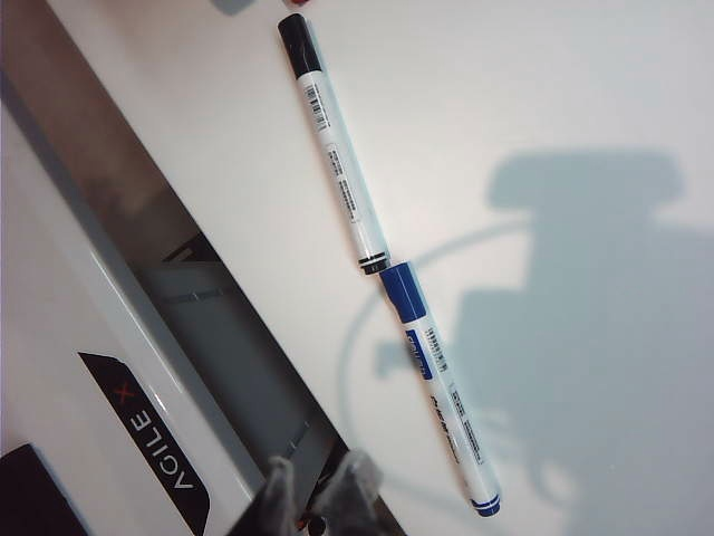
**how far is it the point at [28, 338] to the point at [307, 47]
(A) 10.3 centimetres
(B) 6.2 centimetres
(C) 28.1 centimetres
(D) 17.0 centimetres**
C

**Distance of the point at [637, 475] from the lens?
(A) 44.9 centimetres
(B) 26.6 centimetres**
B

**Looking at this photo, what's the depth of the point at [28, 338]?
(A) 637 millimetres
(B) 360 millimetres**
B

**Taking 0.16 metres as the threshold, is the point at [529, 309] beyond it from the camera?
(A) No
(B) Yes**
B

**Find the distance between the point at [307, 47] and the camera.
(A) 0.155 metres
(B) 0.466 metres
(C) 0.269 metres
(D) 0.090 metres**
C

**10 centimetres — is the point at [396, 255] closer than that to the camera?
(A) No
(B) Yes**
A

